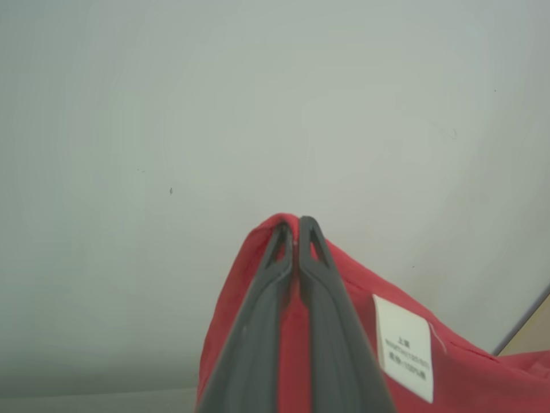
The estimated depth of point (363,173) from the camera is 18.3 in.
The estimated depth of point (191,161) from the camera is 15.0 in.
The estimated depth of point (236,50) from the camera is 13.9 in.
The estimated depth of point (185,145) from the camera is 14.5 in.
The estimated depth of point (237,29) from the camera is 13.7 in.
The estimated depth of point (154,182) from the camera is 15.0 in.
